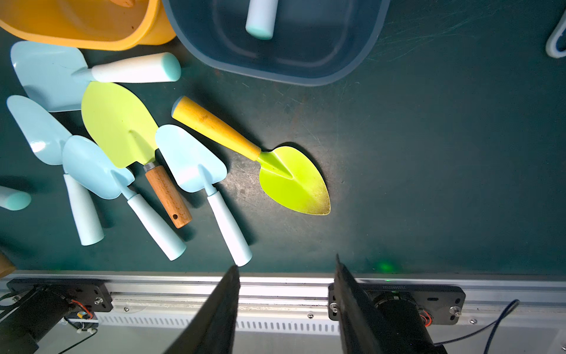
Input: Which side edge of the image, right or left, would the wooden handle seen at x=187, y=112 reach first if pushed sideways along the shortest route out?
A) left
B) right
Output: A
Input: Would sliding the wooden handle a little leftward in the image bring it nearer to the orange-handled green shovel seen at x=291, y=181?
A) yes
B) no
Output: B
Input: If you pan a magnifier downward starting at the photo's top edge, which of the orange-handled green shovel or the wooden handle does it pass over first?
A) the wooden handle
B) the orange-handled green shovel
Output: A
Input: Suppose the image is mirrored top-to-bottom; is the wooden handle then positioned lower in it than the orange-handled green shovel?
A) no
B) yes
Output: B
